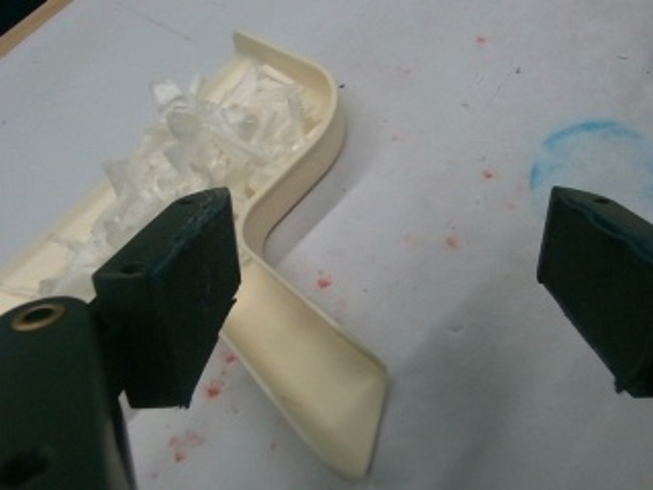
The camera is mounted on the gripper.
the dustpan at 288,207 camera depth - 17cm.
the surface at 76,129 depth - 26cm.
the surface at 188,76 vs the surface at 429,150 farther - The surface at 188,76.
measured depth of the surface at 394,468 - 12cm.
